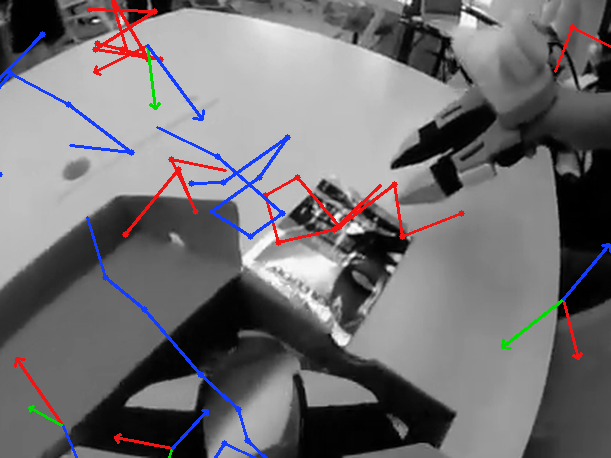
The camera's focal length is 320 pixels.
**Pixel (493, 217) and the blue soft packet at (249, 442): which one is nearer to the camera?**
the blue soft packet at (249, 442)

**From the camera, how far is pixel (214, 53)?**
approximately 23.0 in

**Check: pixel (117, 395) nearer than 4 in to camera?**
no

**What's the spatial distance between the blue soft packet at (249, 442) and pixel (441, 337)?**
approximately 7.7 in

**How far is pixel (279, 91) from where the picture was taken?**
approximately 19.4 in

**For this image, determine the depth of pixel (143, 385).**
approximately 5.6 in

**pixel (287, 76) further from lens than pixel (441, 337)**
yes

